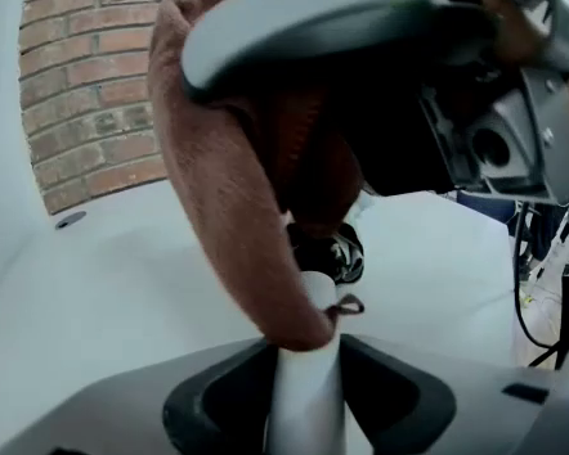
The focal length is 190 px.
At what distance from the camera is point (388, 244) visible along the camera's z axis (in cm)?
21.5

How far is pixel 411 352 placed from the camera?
0.336 feet

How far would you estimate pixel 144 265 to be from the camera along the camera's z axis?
0.596ft

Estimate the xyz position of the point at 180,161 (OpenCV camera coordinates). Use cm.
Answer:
(-4.0, -2.5, 7.0)

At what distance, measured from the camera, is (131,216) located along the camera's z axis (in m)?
0.28

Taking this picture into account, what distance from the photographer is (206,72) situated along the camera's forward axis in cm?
6.0

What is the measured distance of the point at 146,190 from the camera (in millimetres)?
381

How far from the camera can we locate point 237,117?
0.07 m

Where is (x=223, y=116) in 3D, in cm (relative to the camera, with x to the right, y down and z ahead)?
(-2.4, -4.2, 6.8)

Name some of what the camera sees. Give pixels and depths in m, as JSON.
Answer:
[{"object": "cloth", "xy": [223, 189], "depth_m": 0.066}]

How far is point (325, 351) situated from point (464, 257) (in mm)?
245

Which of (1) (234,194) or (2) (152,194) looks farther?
(2) (152,194)

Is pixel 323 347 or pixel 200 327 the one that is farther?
pixel 200 327

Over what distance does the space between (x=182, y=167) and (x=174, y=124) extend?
0.02m

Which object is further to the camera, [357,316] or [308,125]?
[357,316]

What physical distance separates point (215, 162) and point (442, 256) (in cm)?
25.6

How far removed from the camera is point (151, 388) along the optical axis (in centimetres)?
7.2

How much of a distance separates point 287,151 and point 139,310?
165 millimetres
